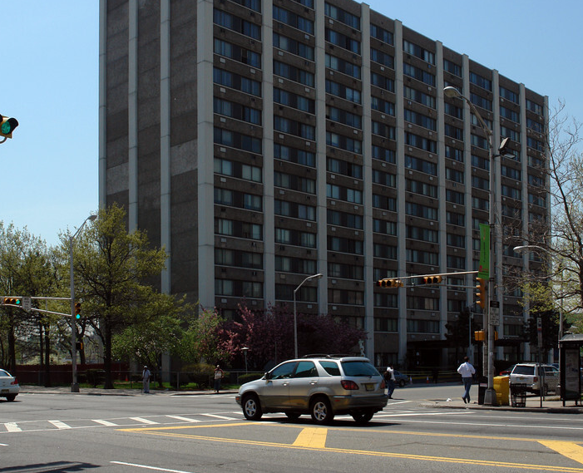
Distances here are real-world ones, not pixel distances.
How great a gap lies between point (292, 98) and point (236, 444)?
184ft

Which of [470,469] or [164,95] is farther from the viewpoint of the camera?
[164,95]

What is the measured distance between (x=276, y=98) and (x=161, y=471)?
58.0 m

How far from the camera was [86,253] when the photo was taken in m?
57.4

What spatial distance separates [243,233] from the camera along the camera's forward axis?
210ft

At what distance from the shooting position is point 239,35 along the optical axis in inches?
2555

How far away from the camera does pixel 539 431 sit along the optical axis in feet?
58.4

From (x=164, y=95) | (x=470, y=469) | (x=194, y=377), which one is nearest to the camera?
(x=470, y=469)

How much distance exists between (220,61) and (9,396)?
3417 cm

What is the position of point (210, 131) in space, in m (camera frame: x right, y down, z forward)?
(-6.43, -8.36, 61.92)

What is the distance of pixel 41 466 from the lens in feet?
43.2

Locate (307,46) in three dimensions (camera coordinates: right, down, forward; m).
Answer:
(1.46, -17.55, 71.49)

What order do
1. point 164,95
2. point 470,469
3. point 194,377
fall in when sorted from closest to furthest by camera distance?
point 470,469
point 194,377
point 164,95

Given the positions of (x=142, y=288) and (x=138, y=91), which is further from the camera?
(x=138, y=91)

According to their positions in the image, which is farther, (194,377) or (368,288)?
(368,288)

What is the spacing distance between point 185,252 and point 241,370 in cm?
1061

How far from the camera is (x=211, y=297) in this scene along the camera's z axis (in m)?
60.9

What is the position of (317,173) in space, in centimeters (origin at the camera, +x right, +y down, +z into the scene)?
(236, -580, 7123)

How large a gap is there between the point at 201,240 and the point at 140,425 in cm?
3891

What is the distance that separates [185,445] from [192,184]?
4747cm

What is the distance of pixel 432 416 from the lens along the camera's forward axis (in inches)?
964

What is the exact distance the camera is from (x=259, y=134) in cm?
6605

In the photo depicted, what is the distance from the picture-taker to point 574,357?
93.9 ft
